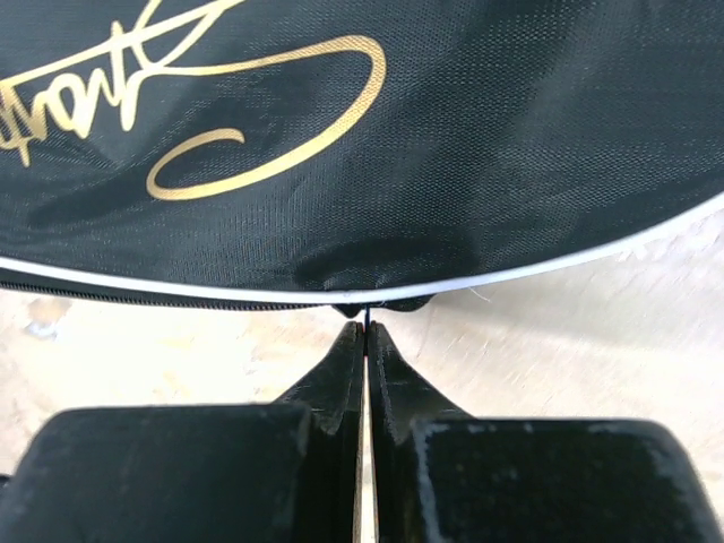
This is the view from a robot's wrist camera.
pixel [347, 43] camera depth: 11.2 centimeters
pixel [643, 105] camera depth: 10.3 centimeters
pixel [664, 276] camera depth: 14.1 centimeters
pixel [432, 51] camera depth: 10.6 centimeters
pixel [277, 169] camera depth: 12.4 centimeters
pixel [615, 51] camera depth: 10.0 centimeters
